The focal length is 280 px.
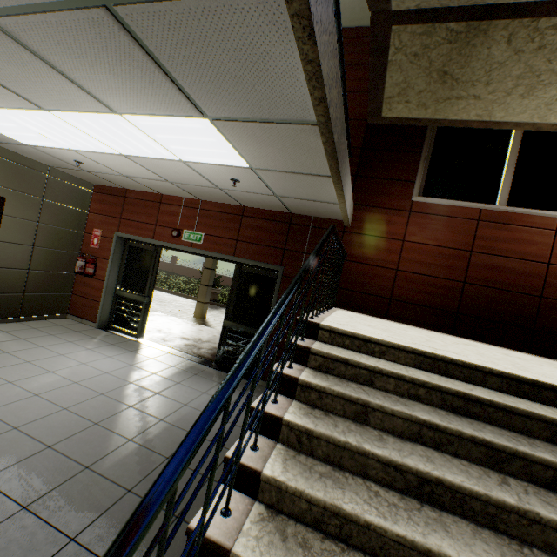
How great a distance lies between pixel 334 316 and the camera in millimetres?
3484

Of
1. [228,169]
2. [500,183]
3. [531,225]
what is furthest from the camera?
[500,183]

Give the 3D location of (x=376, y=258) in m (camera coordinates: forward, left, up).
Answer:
(4.78, -1.68, 0.34)

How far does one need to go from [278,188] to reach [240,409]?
319 cm

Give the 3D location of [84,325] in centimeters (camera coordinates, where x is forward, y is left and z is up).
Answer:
(644, 448, -110)

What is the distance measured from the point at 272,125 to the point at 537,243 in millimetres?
4387

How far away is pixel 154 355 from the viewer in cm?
558

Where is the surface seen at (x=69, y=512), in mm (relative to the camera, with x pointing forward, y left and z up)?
(2133, 1603, -1790)

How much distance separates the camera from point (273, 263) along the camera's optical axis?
5.31m

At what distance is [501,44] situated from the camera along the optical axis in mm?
3016

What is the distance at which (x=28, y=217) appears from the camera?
5566 mm

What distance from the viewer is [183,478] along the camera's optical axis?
8.82ft

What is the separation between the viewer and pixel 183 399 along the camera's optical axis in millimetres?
4125

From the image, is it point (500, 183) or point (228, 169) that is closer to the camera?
point (228, 169)

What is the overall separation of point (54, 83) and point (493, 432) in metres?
4.28

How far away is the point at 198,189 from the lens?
4938 mm

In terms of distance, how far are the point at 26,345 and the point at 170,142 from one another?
444 cm

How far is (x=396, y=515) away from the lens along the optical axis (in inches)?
55.5

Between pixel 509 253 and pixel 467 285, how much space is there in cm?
74

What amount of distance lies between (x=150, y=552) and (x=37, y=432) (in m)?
3.07

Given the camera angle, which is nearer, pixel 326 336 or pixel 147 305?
pixel 326 336

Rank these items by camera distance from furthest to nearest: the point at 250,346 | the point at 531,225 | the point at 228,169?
the point at 531,225 > the point at 228,169 > the point at 250,346

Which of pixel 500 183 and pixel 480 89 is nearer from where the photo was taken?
pixel 480 89
